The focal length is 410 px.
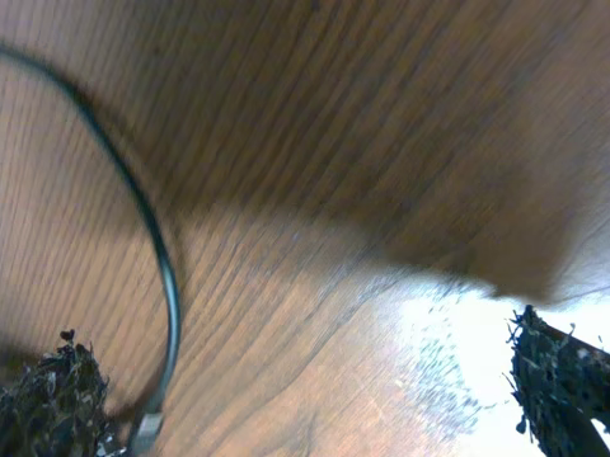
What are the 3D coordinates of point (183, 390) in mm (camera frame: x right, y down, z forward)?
(-49, 65, 164)

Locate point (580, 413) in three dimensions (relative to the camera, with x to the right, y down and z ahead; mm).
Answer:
(47, 31, 71)

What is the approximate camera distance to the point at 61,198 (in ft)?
0.516

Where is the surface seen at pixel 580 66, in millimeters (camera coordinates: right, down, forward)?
(65, -38, 98)

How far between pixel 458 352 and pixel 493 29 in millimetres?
89

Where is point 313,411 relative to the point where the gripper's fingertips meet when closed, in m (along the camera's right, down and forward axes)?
(0.006, 0.031, 0.053)

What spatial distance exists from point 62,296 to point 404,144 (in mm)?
152

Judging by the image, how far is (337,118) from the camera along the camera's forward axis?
0.117 meters

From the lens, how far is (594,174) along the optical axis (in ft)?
0.337

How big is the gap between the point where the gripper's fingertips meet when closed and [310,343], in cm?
4.6

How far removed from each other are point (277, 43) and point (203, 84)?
0.088 feet

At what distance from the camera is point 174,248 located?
14.7 centimetres

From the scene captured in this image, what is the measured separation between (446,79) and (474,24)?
14 mm

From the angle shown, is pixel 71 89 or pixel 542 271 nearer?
pixel 542 271

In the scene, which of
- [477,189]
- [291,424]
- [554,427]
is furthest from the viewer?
[291,424]

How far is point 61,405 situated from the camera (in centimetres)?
8.0

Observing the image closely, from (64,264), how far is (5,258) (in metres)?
0.033

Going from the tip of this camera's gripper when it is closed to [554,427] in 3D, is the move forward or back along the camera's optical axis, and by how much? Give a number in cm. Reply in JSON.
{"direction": "back", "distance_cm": 2.3}

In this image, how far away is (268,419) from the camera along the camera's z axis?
0.508ft

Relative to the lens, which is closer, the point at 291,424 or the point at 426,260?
the point at 426,260

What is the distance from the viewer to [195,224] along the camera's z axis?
0.465 feet

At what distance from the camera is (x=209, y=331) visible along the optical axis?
0.153 m

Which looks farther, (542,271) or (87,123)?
(87,123)

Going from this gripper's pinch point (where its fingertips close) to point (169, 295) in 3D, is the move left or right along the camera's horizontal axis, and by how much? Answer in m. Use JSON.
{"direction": "left", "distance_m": 0.047}

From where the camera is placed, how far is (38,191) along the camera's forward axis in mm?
160

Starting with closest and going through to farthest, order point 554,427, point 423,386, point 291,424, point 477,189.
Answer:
1. point 554,427
2. point 477,189
3. point 423,386
4. point 291,424

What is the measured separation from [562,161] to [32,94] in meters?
0.174
